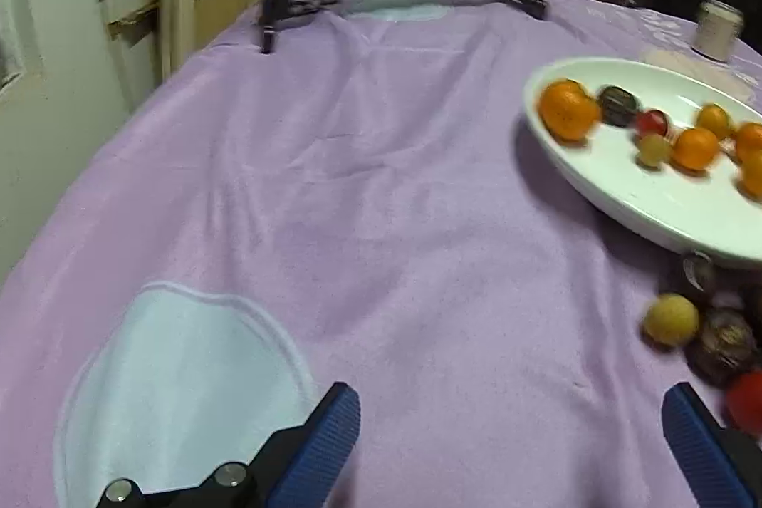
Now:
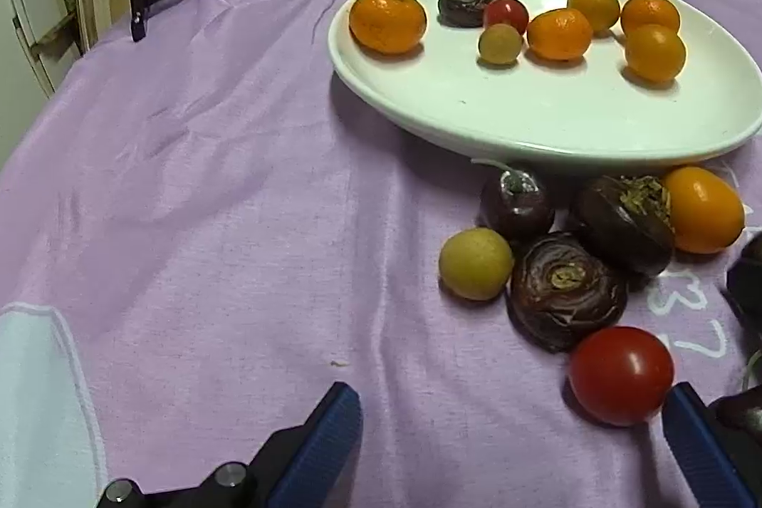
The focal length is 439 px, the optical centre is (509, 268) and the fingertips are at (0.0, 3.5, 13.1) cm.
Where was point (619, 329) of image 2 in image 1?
[760, 374]
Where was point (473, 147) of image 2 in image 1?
[656, 233]
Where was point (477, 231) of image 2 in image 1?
[676, 297]
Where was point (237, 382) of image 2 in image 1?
[486, 395]
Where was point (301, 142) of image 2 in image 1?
[503, 201]
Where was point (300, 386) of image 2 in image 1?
[549, 400]
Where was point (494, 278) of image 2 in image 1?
[690, 331]
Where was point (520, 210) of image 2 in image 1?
[701, 287]
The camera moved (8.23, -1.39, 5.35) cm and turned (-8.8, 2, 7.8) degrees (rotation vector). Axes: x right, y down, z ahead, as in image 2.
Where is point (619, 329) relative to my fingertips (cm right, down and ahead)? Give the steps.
In image 1: (760, 374)
Lens distortion: too large to triangulate
Depth ~ 12.6 cm
Right of the camera = (x - centre x) * depth / focal length = (619 - 509) * 12.6 / 439 = 3.2 cm
Down from the camera = (y - centre y) * depth / focal length = (329 - 268) * 12.6 / 439 = 1.8 cm
From the fingertips = (right, down, depth) - fingertips = (3.2, 1.8, 12.6) - (0.0, 3.5, 13.1) = (3.2, -1.7, -0.5) cm
Is that point where the fingertips would close? maybe
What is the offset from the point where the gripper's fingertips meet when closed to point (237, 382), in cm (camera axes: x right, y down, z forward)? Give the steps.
In image 1: (486, 395)
Lens distortion: too large to triangulate
Depth ~ 12.3 cm
Right of the camera ~ -9.1 cm
Down from the camera ~ 3.9 cm
From the fingertips = (right, down, depth) - fingertips = (-9.1, 3.9, 12.3) - (0.0, 3.5, 13.1) = (-9.1, 0.4, -0.8) cm
Is that point where the fingertips would close? no
